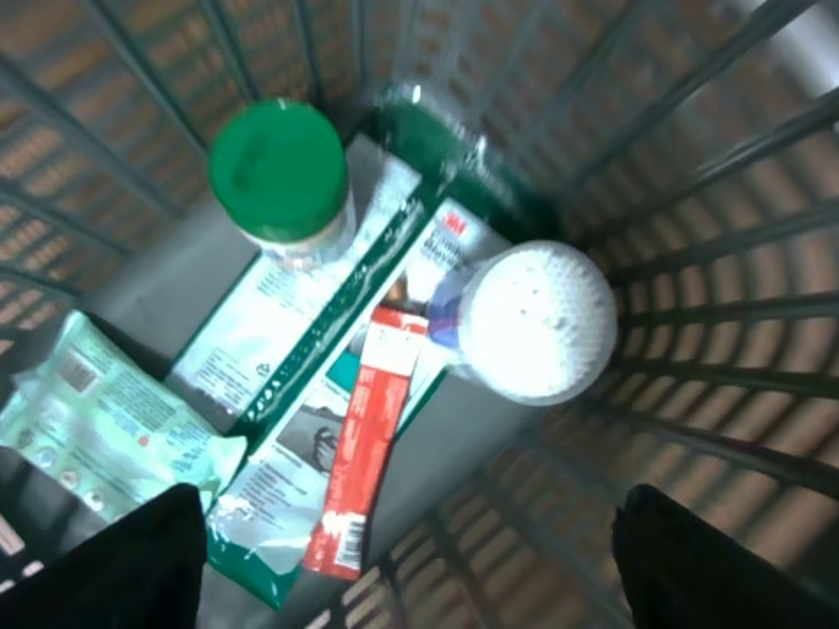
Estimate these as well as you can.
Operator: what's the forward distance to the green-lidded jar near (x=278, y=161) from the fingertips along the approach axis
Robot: ~20.8 cm
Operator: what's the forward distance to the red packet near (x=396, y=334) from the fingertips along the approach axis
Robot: ~23.3 cm
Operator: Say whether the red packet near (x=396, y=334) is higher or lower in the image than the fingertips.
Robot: higher
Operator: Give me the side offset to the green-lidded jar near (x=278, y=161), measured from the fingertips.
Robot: left: 6.3 cm
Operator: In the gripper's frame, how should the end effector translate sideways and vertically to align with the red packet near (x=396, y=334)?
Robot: left: 0.8 cm, down: 9.3 cm
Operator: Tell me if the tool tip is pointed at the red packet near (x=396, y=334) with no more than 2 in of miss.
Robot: no
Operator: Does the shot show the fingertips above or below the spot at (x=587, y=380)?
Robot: below
